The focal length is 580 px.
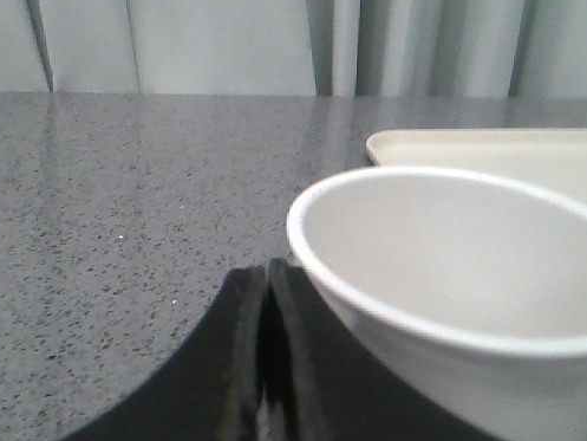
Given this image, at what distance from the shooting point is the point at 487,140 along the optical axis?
0.481 m

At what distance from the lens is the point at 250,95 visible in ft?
1.978

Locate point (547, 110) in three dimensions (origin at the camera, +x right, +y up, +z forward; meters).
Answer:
(0.256, 0.112, 0.595)

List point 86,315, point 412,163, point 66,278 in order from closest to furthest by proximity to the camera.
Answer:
point 86,315 < point 66,278 < point 412,163

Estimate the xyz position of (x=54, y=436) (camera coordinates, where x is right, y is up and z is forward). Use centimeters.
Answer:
(-8.0, -7.2, 19.9)

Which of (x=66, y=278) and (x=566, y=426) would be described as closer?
(x=566, y=426)

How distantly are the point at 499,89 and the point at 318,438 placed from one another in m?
0.642

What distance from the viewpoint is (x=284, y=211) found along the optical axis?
361 millimetres

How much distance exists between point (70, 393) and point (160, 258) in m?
0.098

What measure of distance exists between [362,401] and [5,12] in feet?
1.903

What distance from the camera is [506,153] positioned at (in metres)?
0.469

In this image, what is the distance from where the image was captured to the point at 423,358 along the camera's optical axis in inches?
4.93

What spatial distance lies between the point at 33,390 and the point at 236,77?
1.421 feet

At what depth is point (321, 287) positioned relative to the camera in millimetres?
137

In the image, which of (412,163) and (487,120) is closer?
(412,163)

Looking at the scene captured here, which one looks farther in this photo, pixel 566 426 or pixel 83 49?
pixel 83 49

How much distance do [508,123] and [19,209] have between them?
431mm

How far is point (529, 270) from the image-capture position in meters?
0.192

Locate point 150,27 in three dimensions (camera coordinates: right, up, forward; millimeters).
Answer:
(-141, 190, 555)

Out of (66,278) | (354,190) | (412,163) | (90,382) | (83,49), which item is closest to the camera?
(354,190)

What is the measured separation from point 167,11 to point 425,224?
43.7cm

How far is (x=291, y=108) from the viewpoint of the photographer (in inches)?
22.41

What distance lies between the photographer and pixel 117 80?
576 millimetres
